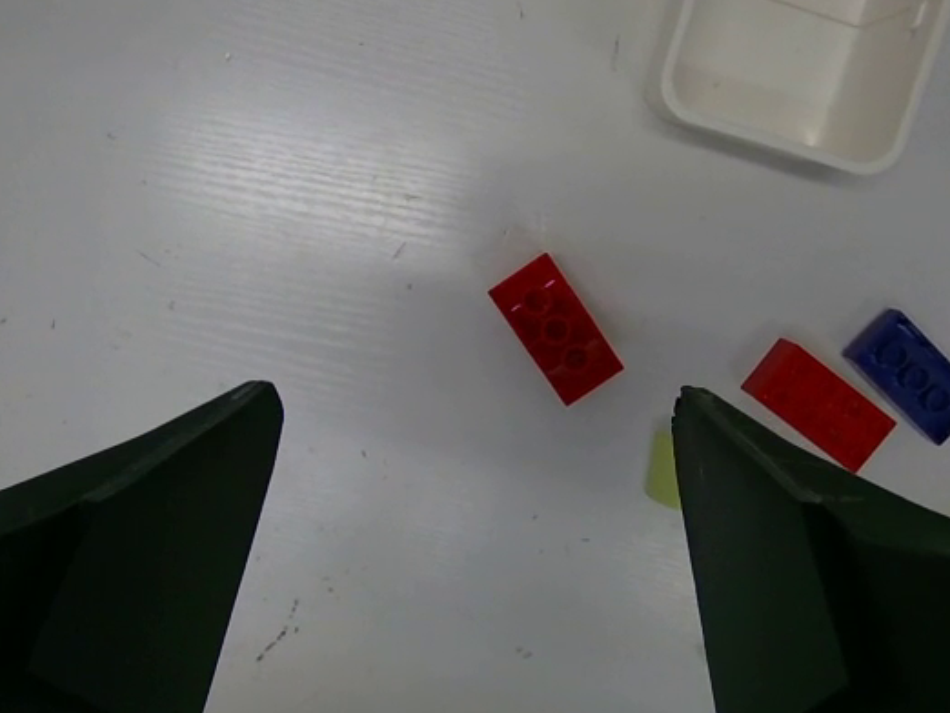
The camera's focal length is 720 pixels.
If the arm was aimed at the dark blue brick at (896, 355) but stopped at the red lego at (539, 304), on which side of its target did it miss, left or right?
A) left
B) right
A)
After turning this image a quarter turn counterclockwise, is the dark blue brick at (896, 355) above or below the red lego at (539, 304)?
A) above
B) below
A)
